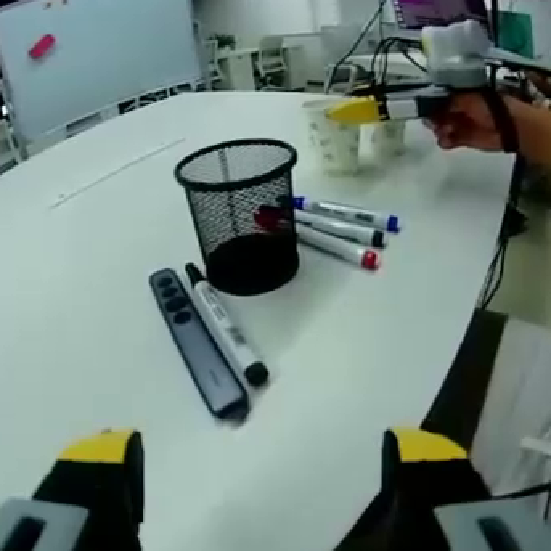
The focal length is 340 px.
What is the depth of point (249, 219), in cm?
22.5
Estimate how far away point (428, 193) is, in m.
0.360
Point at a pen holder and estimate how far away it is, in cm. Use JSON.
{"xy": [246, 256], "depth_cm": 24.5}
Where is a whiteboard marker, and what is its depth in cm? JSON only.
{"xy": [225, 333], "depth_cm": 22.1}
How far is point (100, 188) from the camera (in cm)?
51.1
